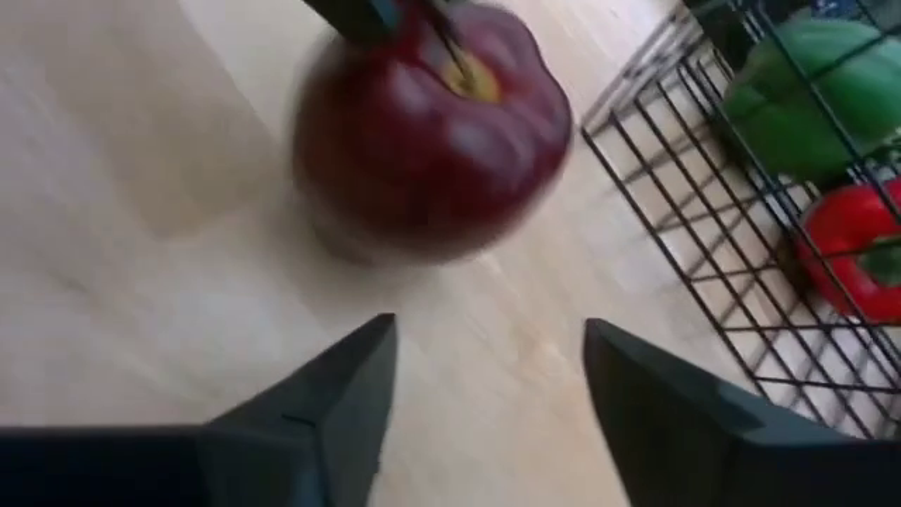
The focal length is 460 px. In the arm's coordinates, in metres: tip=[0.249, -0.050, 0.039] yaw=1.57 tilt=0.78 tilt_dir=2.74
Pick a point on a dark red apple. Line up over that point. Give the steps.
Dark red apple: pixel (430, 148)
Going straight down, the gripper lands at: (425, 360)
Offset right in the picture ~ -0.024 m
Offset up in the picture ~ 0.034 m
Picture right, in the arm's axes = (cos(yaw), sin(yaw)) = (cos(1.57), sin(1.57)) = (0.001, 1.000)
Picture up, in the arm's axes = (-sin(yaw), cos(yaw)) = (-1.000, 0.001)
Move = offset right * picture right + offset up * picture up = -0.024 * (0.001, 1.000) + 0.034 * (-1.000, 0.001) = (-0.034, -0.024) m
Goal = tip + move = (0.249, -0.050) + (-0.034, -0.024) = (0.215, -0.074) m
Distance to move = sqrt((-0.034)**2 + (-0.024)**2) = 0.042 m
Already lined up (within 0.02 m)? 0.042 >= 0.02, so no
